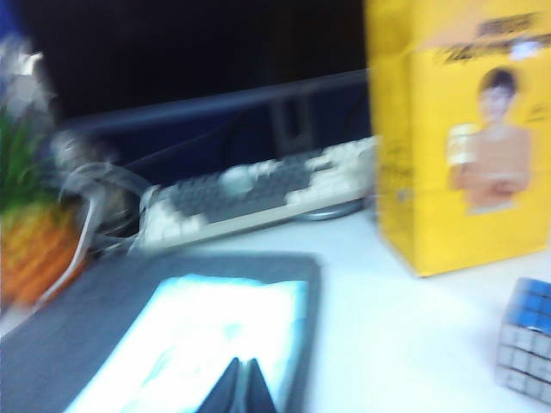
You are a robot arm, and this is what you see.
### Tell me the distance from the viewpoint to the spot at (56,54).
Approximately 42.5 cm.

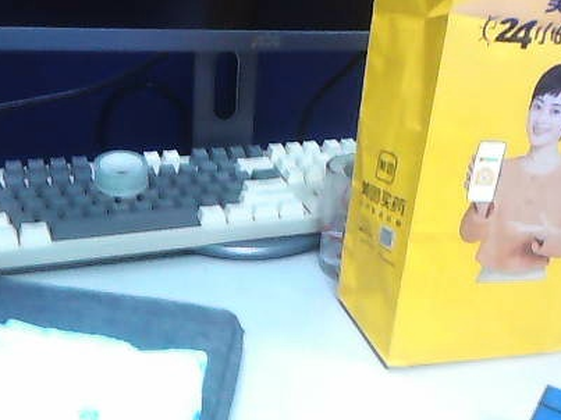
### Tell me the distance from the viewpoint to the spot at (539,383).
Approximately 41.5 cm.

